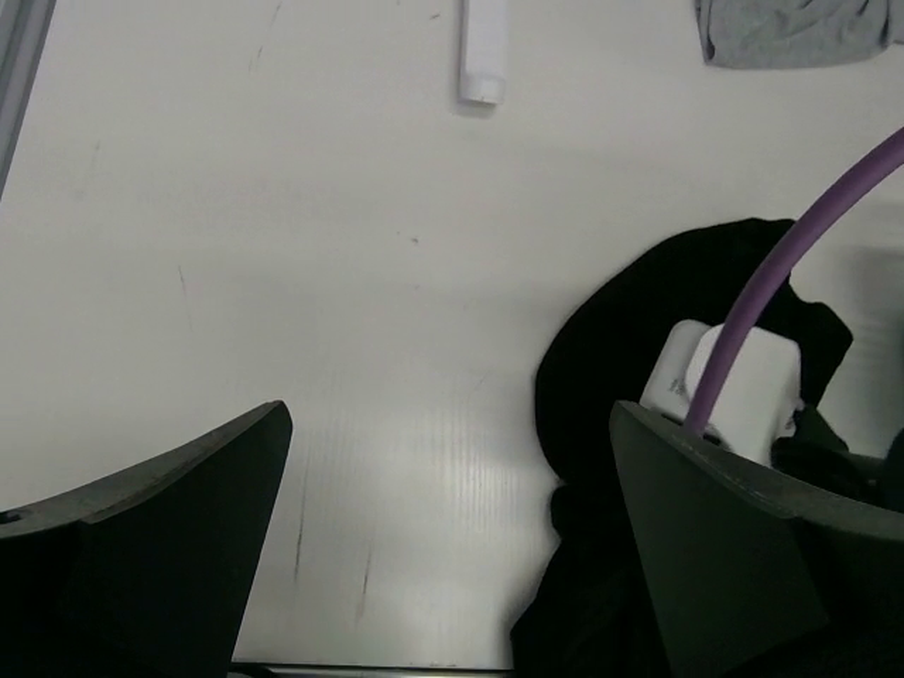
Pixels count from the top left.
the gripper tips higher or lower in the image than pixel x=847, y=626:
higher
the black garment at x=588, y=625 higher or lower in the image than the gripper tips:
lower
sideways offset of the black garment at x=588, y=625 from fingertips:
right: 7.6 centimetres
